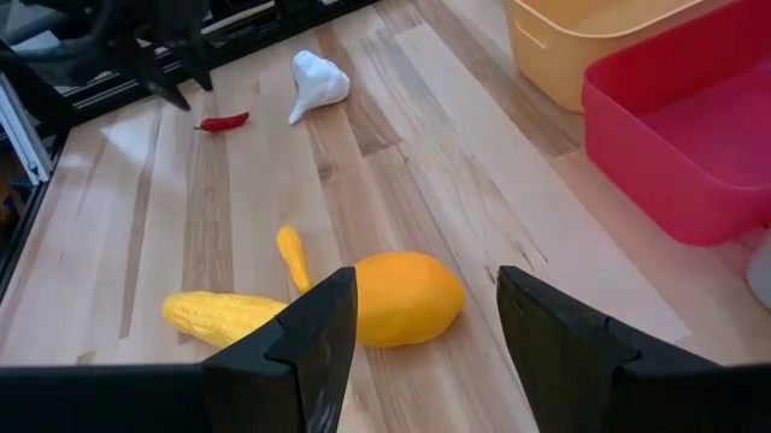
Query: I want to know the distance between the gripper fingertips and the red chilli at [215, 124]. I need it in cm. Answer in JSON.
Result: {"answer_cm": 40.6}
